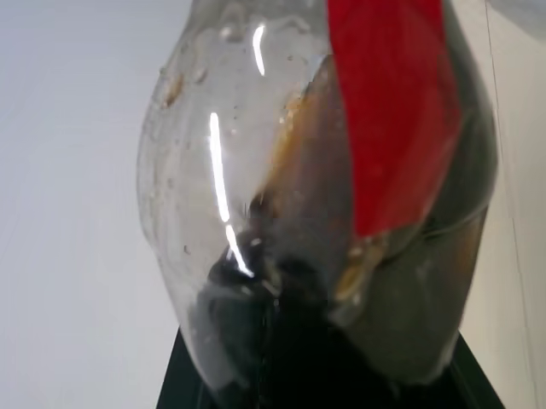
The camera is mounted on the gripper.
Operator: Which is further off, the surface at (257, 155) or the surface at (450, 389)?
Robot: The surface at (257, 155) is further.
Operator: How far does the camera sit from the surface at (175, 377) (meters)? Roughly is fine.
Robot: The surface at (175, 377) sits about 0.07 m away.
Operator: How far apart, point to point, are the surface at (450, 389) and the surface at (175, 377) (meters)? Roughly is fine.
Robot: They're about 0.05 m apart.
